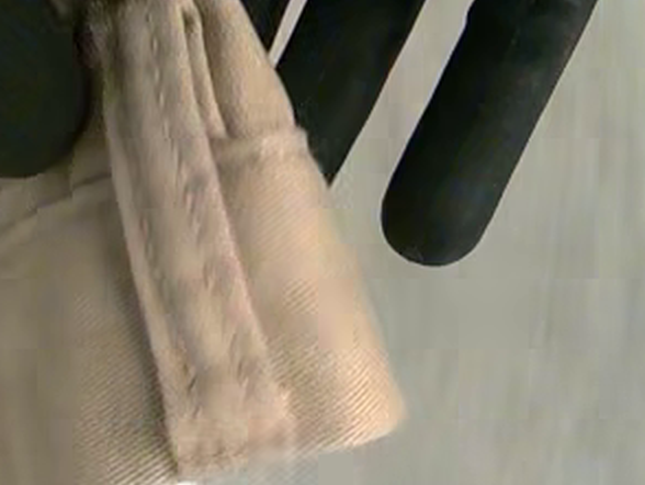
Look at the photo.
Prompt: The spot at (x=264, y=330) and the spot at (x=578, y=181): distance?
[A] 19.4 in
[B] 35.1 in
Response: A

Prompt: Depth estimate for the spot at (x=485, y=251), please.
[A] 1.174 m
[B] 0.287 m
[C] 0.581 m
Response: C

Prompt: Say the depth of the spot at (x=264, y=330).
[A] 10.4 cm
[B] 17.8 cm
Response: A

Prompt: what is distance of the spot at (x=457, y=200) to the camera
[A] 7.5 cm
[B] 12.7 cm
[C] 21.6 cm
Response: B

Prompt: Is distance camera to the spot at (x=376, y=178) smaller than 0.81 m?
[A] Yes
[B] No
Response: A

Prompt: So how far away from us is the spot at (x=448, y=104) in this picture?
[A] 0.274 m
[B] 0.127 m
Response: B

